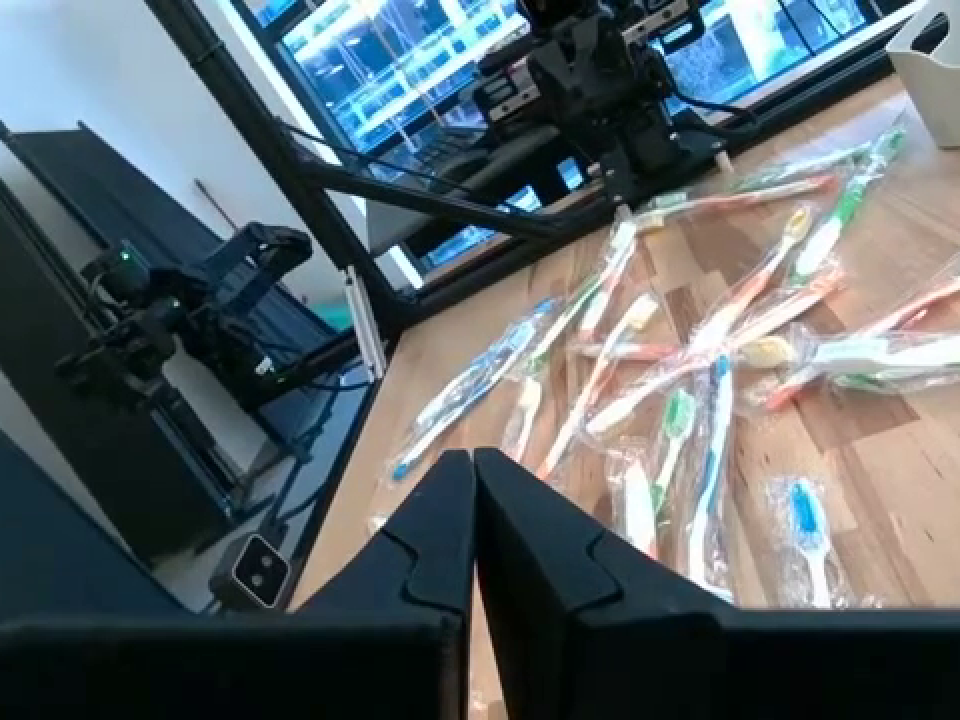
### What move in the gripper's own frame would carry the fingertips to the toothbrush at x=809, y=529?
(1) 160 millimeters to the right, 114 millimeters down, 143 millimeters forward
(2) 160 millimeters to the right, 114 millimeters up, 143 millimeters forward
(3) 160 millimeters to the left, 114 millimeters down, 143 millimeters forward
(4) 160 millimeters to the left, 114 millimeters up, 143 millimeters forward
(1) 160 millimeters to the right, 114 millimeters down, 143 millimeters forward

